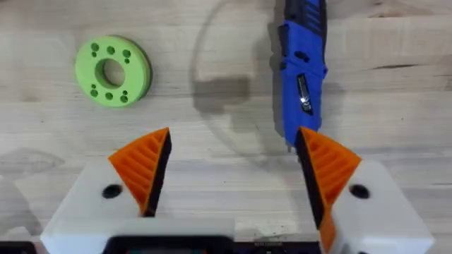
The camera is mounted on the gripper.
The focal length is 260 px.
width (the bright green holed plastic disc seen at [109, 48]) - 9.2 cm
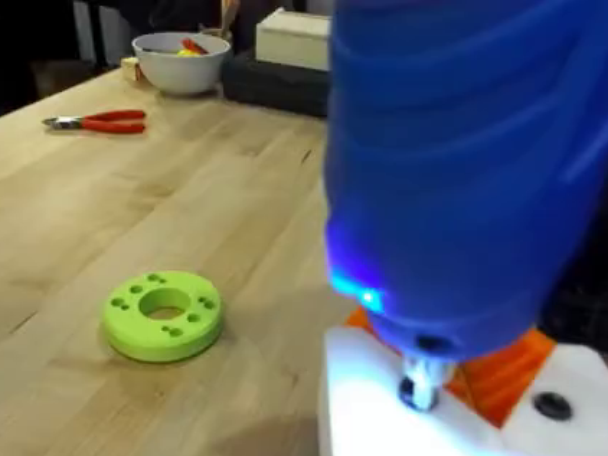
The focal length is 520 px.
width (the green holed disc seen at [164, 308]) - 8.5 cm
